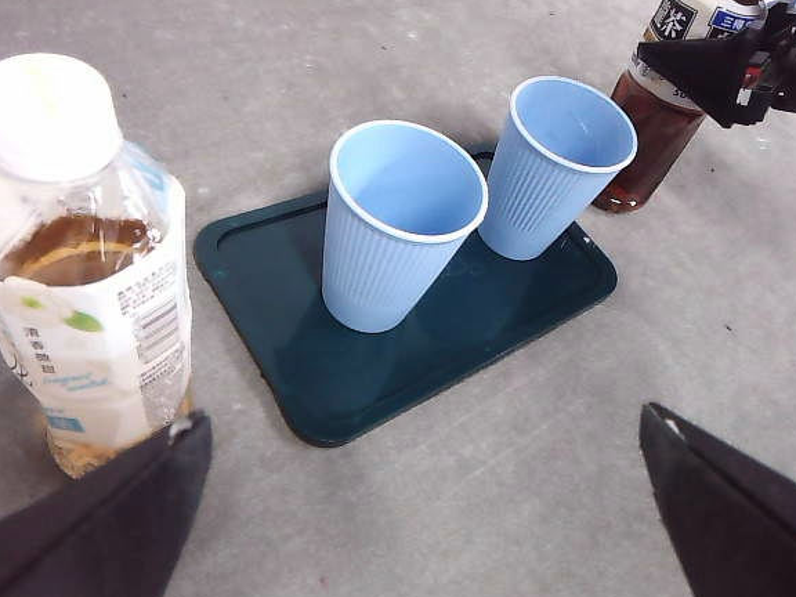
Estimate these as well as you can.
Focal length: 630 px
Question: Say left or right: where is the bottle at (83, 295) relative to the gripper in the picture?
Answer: left

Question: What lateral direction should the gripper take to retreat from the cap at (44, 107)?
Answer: right

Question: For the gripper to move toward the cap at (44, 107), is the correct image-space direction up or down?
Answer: up

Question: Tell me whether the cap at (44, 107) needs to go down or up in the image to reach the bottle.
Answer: down

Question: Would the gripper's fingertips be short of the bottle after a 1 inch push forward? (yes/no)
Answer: yes

